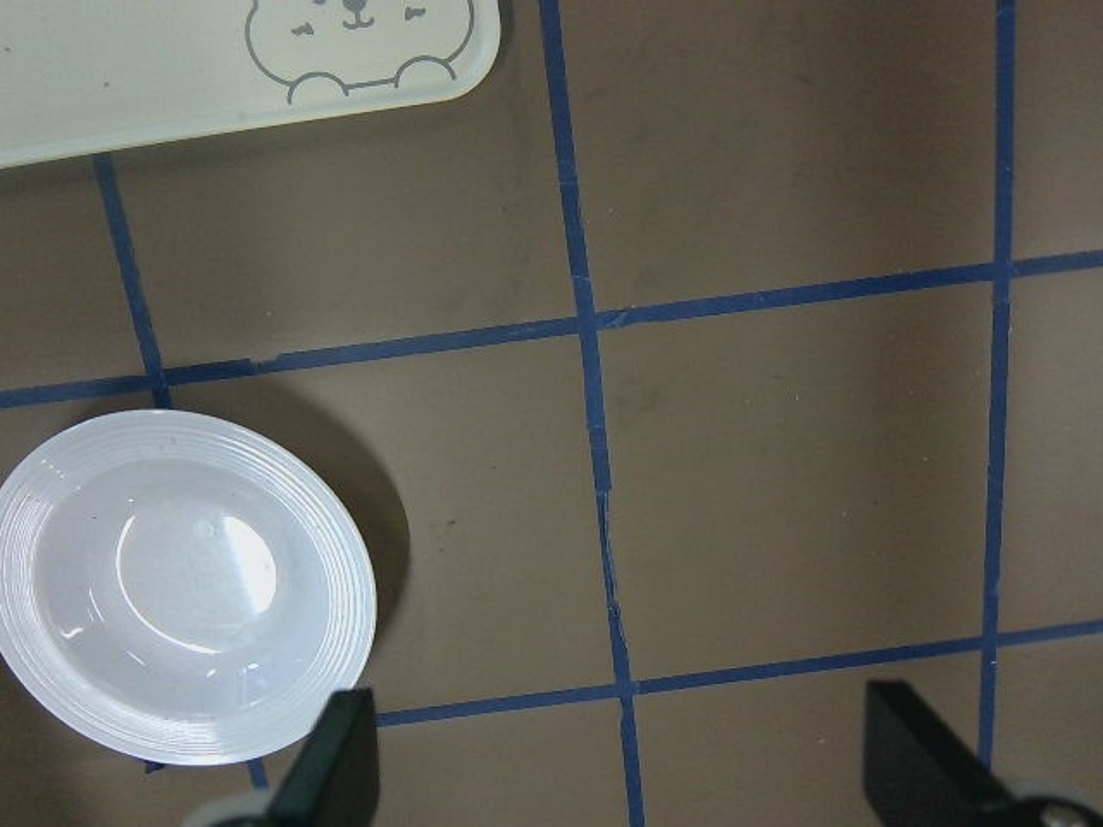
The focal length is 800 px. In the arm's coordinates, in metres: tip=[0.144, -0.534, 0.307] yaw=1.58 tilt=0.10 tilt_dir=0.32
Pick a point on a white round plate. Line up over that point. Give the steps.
White round plate: at (173, 584)
Spot straight below the gripper: (560, 405)
Offset right in the picture ≈ -0.234 m
Offset up in the picture ≈ -0.103 m
Picture right, in the arm's axes = (cos(yaw), sin(yaw)) = (cos(1.58), sin(1.58)) = (-0.009, 1.000)
Picture up, in the arm's axes = (-sin(yaw), cos(yaw)) = (-1.000, -0.009)
Move = offset right * picture right + offset up * picture up = -0.234 * (-0.009, 1.000) + (-0.103) * (-1.000, -0.009) = (0.105, -0.233) m
Target = tip + move = (0.144, -0.534) + (0.105, -0.233) = (0.249, -0.767) m
Length of the move = sqrt(0.105^2 + (-0.233)^2) = 0.256 m
Lined up already (within 0.02 m)? 0.256 >= 0.02, so no
